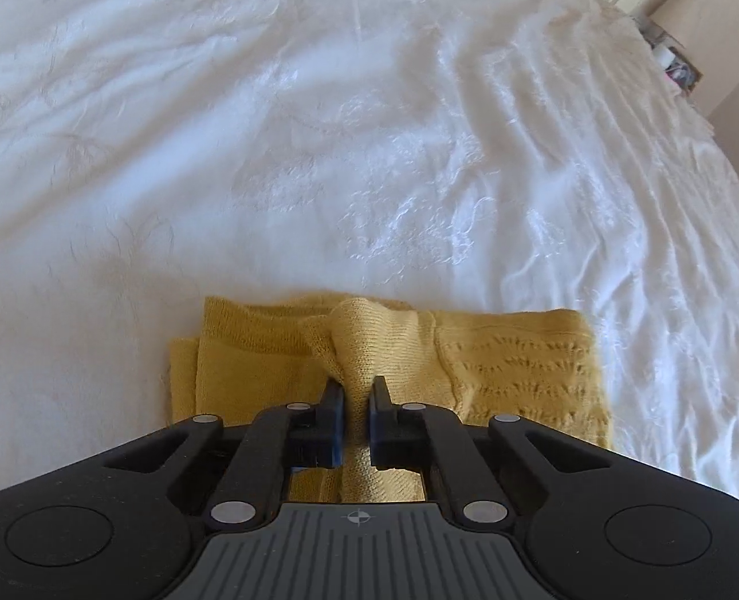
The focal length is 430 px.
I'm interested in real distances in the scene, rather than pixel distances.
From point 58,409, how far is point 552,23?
964 mm

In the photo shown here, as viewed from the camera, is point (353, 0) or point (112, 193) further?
point (353, 0)

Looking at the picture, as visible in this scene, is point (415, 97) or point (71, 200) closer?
point (71, 200)

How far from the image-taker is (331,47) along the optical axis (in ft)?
1.07

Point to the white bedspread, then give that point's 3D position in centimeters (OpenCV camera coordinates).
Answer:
[305,135], at (-4.2, -10.7, 26.1)

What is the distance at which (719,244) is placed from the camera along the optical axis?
479 mm

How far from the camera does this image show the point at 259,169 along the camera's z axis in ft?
0.77

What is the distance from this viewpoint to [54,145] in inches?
7.47

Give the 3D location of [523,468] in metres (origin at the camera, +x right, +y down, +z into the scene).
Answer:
(0.031, 0.033, 0.076)

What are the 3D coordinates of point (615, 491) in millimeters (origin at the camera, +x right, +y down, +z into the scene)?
(45, 35, 62)

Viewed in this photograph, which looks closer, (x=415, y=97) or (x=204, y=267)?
(x=204, y=267)

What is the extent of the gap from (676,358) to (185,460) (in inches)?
15.77

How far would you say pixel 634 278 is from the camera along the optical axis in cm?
33.4

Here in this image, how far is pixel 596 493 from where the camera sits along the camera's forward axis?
0.207 feet

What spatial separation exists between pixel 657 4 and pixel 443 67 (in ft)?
5.49

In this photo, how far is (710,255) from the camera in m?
0.45

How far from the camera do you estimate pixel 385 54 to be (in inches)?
14.11
